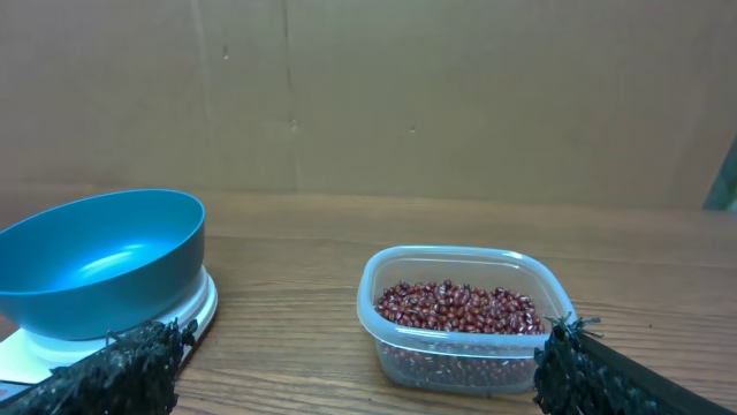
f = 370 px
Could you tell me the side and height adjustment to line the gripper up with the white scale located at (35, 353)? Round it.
26cm to the left; 15cm down

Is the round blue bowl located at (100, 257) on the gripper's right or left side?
left

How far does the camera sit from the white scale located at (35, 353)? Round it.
29cm

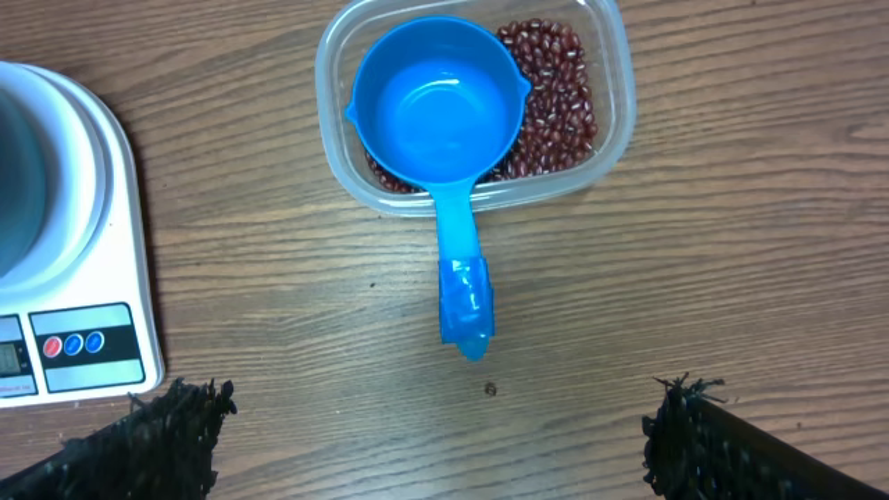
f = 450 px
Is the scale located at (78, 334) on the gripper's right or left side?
left

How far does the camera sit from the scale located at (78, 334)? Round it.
29cm

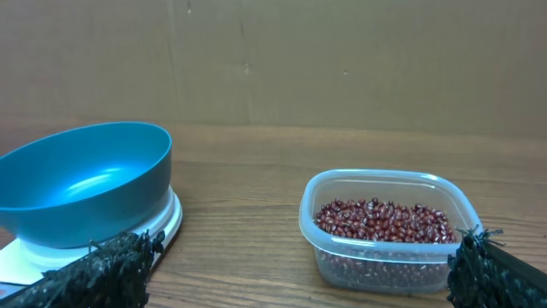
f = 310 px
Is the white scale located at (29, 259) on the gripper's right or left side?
left

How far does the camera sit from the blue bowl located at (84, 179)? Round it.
38cm

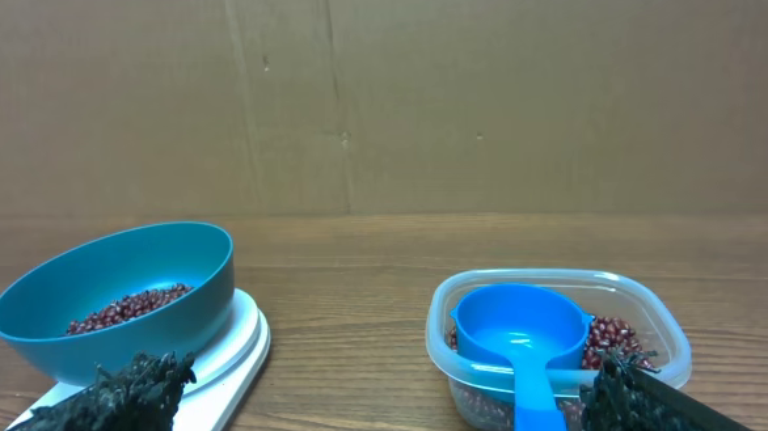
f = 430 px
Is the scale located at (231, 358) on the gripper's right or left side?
left

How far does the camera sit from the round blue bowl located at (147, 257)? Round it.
40cm

